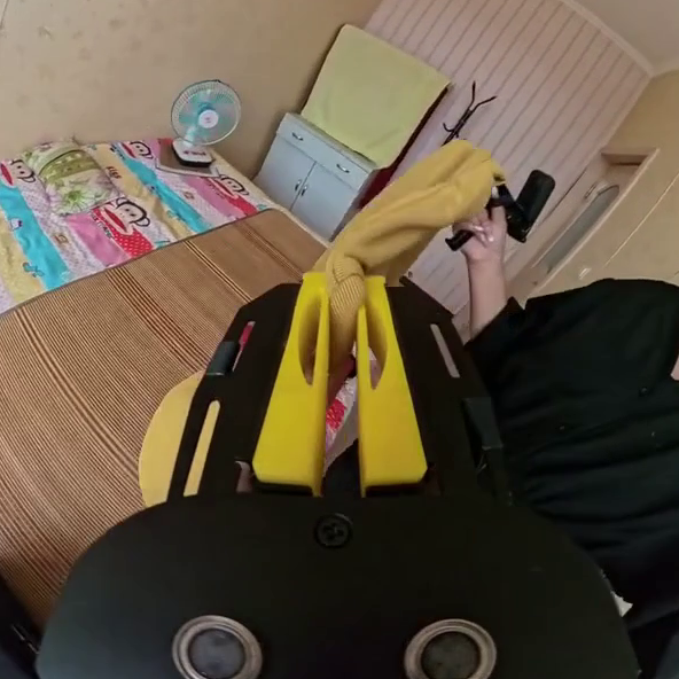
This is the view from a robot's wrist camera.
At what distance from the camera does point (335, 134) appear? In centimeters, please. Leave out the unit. 309.2
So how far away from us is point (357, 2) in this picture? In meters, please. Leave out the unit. 2.284
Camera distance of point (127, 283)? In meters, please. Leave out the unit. 1.217
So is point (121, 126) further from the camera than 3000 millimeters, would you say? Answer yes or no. no
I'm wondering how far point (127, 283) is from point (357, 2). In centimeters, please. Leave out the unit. 379.5
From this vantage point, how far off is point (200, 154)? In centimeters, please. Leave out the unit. 208.0
